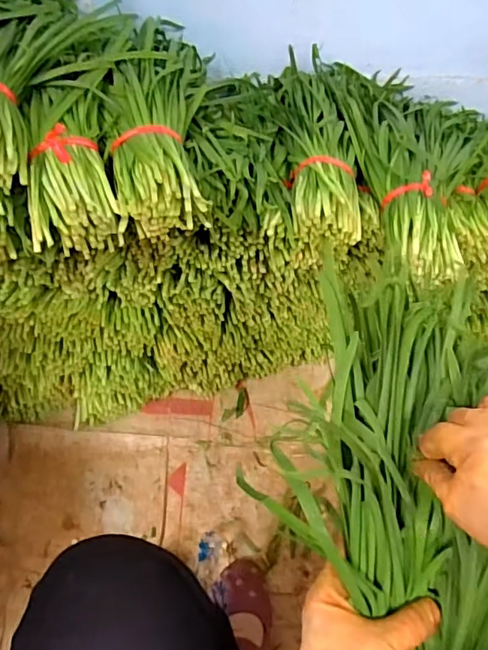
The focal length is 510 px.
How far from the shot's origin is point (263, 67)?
36.26 inches

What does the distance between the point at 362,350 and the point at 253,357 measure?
18.35 inches

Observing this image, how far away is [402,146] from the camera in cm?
75.5

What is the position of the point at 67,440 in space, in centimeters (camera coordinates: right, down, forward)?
(-29.8, 19.4, 85.5)

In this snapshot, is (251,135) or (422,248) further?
(251,135)

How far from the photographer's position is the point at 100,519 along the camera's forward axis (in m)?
0.791

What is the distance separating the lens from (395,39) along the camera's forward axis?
894 millimetres

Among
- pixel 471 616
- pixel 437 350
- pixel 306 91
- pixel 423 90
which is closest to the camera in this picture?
pixel 471 616

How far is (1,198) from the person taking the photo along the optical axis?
1.838 ft

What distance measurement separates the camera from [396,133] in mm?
781

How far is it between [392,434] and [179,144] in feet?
1.402

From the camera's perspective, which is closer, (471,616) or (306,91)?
(471,616)

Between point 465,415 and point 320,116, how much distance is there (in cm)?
55.8

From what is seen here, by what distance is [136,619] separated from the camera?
0.327 metres

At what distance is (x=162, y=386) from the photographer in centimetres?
87.9

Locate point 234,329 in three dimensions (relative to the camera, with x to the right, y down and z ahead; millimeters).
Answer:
(-15, 7, 826)

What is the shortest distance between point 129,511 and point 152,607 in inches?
19.29

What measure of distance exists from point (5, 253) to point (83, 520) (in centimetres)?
43.3

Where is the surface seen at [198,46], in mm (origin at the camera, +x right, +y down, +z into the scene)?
(-79, -486, 882)

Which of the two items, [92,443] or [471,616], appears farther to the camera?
[92,443]

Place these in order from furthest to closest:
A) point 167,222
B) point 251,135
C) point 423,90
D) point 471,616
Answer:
point 423,90, point 251,135, point 167,222, point 471,616

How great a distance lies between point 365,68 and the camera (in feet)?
3.000

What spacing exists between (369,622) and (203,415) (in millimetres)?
548
